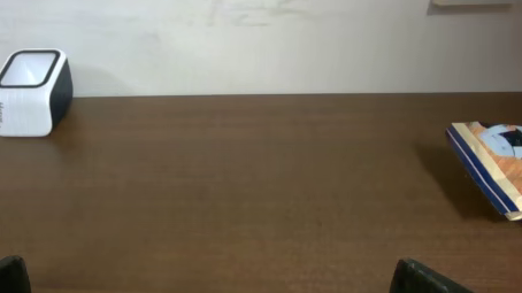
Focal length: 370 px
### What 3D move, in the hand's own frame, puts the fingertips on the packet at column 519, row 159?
Right by 11.5 in; down by 3.5 in; forward by 9.4 in

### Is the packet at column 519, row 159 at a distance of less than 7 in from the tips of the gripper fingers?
No

